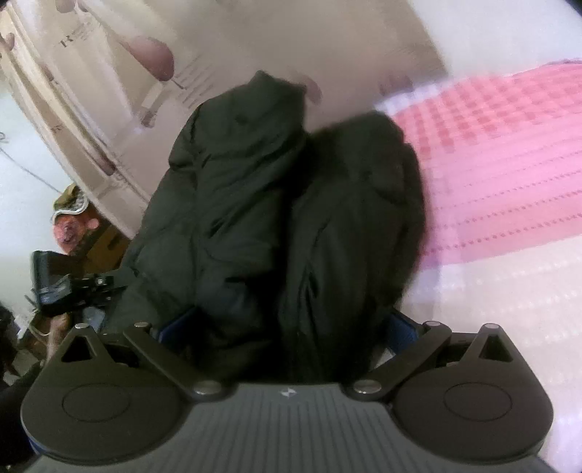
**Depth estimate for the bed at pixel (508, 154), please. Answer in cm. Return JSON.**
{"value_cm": 16.5}

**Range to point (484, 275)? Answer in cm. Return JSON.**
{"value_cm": 12.8}

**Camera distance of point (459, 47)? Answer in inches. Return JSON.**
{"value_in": 11.2}

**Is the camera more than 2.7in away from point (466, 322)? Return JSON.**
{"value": true}

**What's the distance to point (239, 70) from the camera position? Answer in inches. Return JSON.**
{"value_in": 18.0}

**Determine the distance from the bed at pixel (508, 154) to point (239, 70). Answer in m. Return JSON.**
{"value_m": 0.488}

